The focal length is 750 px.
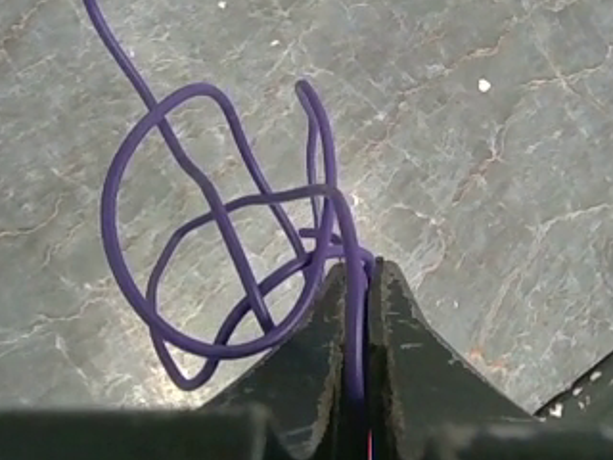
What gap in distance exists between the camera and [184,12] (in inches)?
11.60

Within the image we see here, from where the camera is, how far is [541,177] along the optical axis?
1.211 ft

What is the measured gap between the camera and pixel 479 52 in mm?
363

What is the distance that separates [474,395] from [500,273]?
0.900 ft

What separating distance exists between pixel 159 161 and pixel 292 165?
54 millimetres

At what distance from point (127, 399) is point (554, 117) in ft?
0.823

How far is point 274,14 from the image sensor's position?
31.3 centimetres

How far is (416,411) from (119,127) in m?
0.220

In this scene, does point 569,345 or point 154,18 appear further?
point 569,345

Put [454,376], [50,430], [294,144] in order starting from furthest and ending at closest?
[294,144] → [454,376] → [50,430]

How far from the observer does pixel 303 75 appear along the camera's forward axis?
0.314m

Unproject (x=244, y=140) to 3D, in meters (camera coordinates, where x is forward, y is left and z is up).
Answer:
(0.295, 0.024, 0.035)

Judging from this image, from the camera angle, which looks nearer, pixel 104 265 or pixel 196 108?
pixel 104 265

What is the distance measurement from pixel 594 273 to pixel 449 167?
0.336 ft

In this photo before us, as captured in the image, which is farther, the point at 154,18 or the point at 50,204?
the point at 154,18

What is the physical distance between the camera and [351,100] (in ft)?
1.062

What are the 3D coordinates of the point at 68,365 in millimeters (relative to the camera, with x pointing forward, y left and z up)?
(257, 78, -44)

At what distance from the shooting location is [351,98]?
32.4cm

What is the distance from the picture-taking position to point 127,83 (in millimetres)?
280

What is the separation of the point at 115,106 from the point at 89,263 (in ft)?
0.189

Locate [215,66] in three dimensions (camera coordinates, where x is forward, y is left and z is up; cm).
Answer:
(29.7, 3.6, 6.5)

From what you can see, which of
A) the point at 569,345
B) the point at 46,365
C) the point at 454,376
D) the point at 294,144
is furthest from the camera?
the point at 569,345

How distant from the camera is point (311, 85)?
1.037ft
